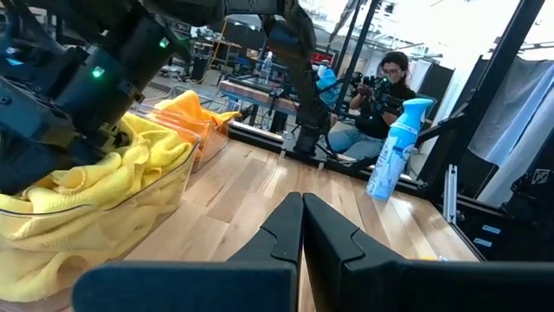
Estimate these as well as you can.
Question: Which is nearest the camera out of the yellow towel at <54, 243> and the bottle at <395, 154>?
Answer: The yellow towel

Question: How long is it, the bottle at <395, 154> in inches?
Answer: Around 9.6 inches

